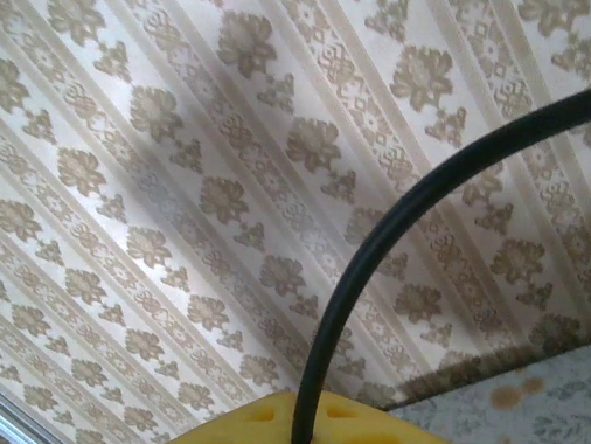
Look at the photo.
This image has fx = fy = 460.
**Measure how much further back the point at (300,284) is relative to the point at (515,50). I need it in m. Number only.**
0.170

**Does the point at (520,340) appear deeper in the image than the point at (536,102)? (Y/N)**
Y

**Checking: how far is the point at (363,311) from my camera right now? I need it in m. Number only.**
0.651

**Estimate how far from the lens the point at (501,285) is. I need it in m. Number only.**
0.603

**For this image, determine the depth of the point at (409,258). I need it in m. Number only.**
0.602

**Compute the norm of the vector from the point at (501,285) to the point at (520,340). I need it in m. Number only.**
0.103

